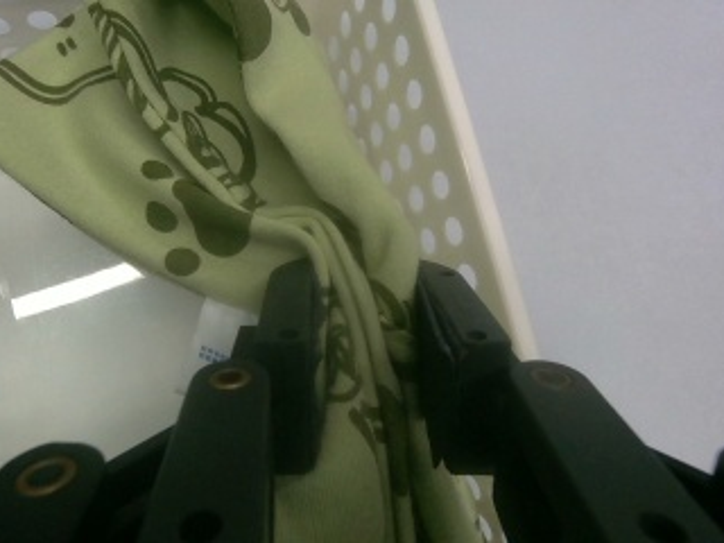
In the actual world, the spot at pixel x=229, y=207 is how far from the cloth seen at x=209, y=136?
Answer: 0.9 in
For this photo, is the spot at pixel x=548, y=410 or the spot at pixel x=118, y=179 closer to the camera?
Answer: the spot at pixel x=548, y=410
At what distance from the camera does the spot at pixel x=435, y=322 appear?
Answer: 3.4 in
